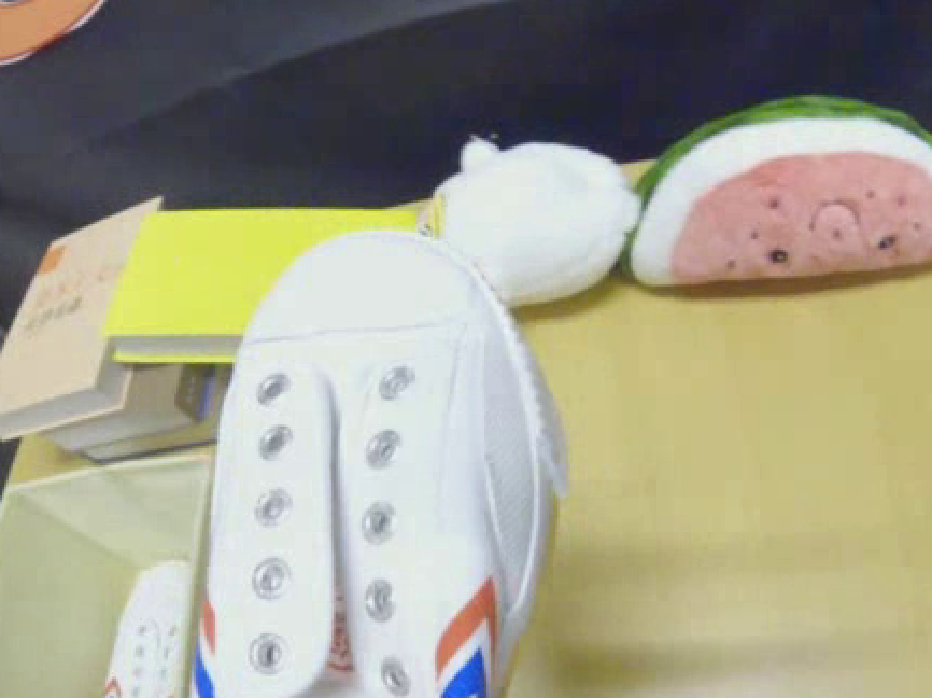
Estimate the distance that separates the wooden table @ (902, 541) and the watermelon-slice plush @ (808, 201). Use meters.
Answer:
0.269
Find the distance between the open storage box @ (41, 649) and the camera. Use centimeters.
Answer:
39.3
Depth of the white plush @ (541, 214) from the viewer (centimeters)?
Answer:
48.4
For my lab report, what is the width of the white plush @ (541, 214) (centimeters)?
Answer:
14.7
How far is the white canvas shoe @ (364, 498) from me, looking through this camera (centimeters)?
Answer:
14.2
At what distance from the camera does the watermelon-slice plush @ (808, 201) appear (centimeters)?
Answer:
41.7
